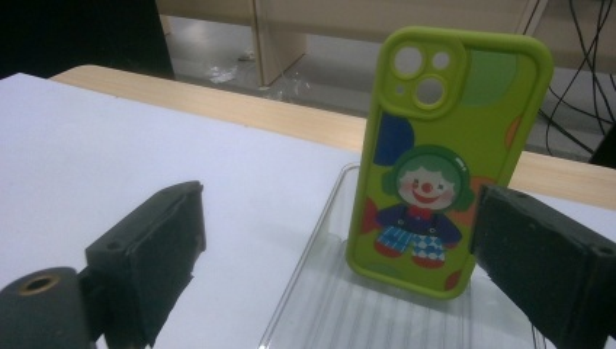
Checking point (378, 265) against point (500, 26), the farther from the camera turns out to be point (500, 26).
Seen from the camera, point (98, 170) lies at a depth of 308 mm.
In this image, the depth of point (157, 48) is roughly 1316 mm.
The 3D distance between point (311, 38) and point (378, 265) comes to 2401 mm.
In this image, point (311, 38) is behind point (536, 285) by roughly 2278 mm.
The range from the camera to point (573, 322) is 64 mm.
